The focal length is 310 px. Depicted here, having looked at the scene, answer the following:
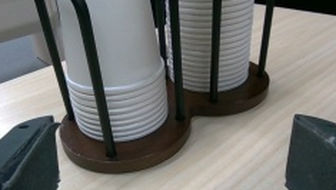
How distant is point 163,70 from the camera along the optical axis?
0.228 metres

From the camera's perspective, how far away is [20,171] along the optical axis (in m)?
0.070

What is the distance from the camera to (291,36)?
41.3 cm

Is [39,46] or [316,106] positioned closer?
[316,106]

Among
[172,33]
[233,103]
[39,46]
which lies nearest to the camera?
[172,33]

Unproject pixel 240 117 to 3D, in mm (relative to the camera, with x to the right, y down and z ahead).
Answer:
(60, 19, 262)

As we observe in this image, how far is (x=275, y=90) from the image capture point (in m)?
0.298

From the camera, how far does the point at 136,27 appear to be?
0.647ft

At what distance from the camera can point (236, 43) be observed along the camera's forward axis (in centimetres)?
26.3

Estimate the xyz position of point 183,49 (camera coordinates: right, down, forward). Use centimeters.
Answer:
(1.3, -3.8, 26.5)

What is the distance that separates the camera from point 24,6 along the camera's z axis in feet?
4.423

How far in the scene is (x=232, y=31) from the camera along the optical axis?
0.255m

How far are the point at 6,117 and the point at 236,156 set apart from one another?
0.214 metres

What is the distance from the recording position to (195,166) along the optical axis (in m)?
0.214

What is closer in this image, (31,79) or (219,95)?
(219,95)

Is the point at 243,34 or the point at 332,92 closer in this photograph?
the point at 243,34

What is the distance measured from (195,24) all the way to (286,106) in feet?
0.349

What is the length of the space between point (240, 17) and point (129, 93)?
11.3 cm

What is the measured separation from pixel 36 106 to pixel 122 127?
0.423 ft

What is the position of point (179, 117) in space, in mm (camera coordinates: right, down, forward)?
(8, 18, 243)

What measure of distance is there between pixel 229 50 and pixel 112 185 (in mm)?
144

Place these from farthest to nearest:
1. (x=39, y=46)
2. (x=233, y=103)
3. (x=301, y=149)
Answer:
(x=39, y=46)
(x=233, y=103)
(x=301, y=149)

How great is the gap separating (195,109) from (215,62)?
0.143 feet
